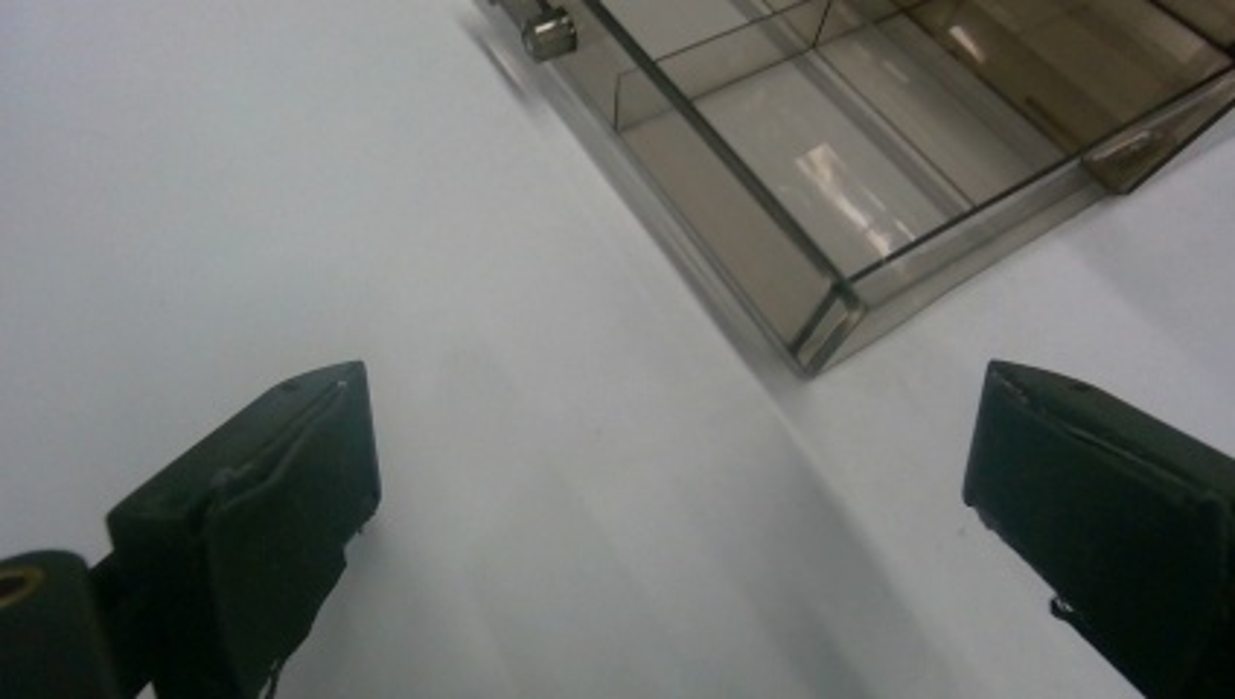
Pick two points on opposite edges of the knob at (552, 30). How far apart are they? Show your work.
Real size ≈ 1.3 cm
Edge pixels: (522, 30), (575, 30)
Size in the image = 575 - 522 = 53 px
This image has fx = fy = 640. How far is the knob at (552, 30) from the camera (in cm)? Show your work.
Distance = focal length * real size / size in the image = 640 * 1.3 / 53 = 15.7 cm
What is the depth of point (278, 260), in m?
0.14
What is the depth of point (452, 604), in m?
0.11
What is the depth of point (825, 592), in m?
0.12
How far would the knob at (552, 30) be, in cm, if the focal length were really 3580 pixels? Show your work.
Distance = focal length * real size / size in the image = 3580 * 1.3 / 53 = 87.8 cm
